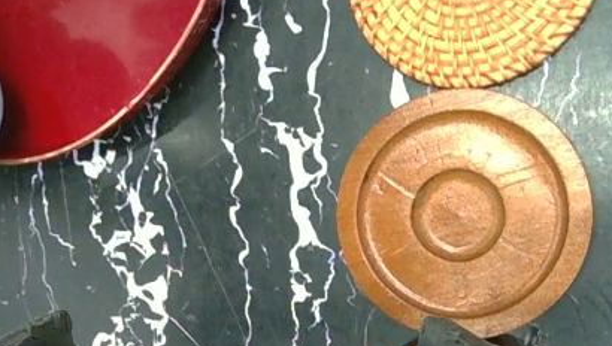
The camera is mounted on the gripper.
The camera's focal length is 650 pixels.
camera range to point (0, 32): 39.9 centimeters
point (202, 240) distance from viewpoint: 34.7 centimeters
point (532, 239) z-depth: 27.5 centimeters
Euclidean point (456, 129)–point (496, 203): 3.7 centimeters
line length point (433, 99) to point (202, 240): 14.2 centimeters
